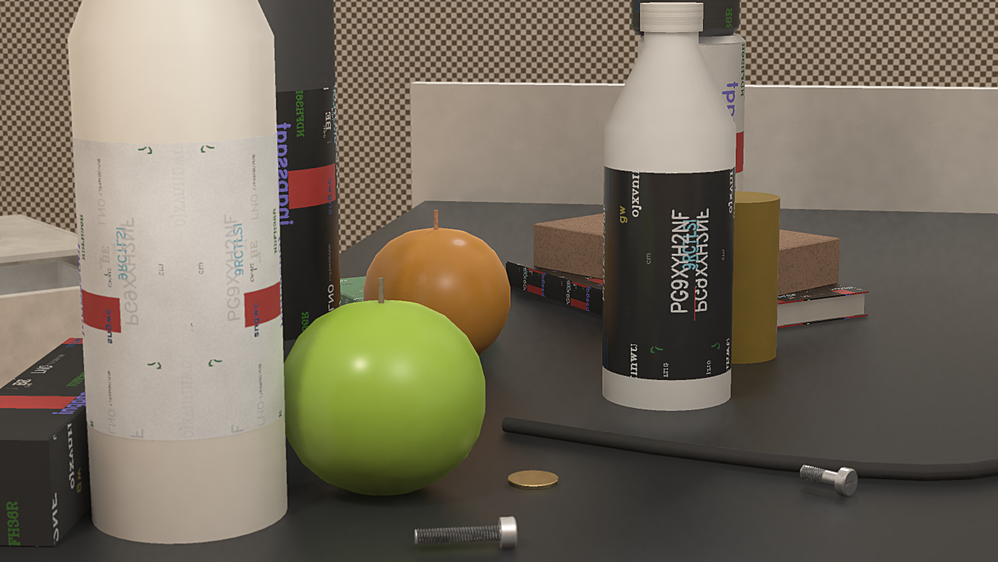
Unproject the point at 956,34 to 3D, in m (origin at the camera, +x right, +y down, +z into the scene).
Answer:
(0.815, -0.439, 3.088)

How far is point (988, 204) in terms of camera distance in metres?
1.45

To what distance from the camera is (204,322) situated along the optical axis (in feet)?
2.08

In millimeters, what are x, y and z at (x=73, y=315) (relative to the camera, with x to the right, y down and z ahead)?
(-452, 37, 1838)

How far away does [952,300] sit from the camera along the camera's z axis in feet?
3.57

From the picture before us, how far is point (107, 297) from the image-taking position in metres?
0.64

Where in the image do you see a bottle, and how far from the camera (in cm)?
(669,224), 81.5 cm

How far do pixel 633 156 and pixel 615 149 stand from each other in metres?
0.01

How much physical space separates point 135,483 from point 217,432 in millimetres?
36

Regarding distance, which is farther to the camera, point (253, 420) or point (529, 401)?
point (529, 401)

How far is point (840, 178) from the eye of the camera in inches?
57.61

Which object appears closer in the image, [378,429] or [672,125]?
[378,429]

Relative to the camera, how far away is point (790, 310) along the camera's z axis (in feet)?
3.33

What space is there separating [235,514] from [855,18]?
2.63 meters

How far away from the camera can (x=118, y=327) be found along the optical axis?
63.7 cm

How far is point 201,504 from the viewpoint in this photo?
64.7cm

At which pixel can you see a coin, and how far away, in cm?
(532, 480), 71.7 cm

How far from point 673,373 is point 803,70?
2.40 metres

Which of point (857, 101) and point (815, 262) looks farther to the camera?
point (857, 101)
